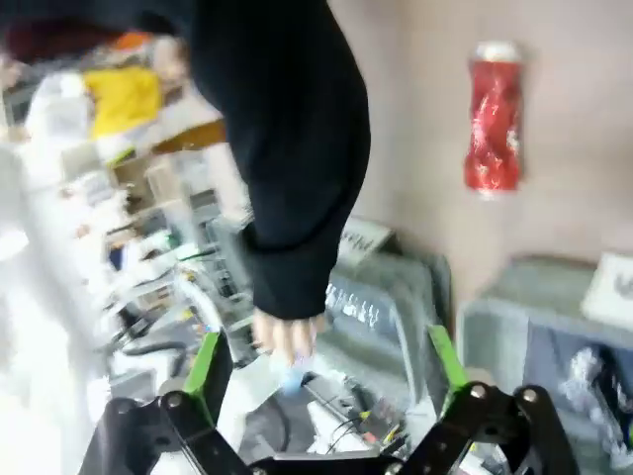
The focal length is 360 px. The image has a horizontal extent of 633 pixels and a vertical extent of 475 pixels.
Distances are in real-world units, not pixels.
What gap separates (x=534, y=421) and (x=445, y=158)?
1.055 feet

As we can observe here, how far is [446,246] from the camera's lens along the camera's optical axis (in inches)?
16.04

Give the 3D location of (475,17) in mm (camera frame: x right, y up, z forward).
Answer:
(140, 202, 251)

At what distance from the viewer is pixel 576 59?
0.199 m

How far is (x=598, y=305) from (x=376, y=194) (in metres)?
0.319

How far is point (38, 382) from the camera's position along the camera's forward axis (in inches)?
105.04

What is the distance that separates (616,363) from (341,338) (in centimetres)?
48.2

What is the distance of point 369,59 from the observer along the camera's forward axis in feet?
1.236

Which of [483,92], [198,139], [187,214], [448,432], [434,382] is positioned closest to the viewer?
[448,432]

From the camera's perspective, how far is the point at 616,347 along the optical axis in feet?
0.803

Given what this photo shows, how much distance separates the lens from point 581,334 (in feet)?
0.917

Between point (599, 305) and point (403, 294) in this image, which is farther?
point (403, 294)

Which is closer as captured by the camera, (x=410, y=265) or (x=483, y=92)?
(x=483, y=92)

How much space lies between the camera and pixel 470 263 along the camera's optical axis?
38.7cm

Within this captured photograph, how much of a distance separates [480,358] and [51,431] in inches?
152.91

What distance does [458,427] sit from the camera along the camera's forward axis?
0.081m

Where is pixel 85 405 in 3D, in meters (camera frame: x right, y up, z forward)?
(-2.810, -1.943, 3.406)

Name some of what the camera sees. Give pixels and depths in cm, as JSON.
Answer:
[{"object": "red can", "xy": [493, 114], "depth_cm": 25.1}]
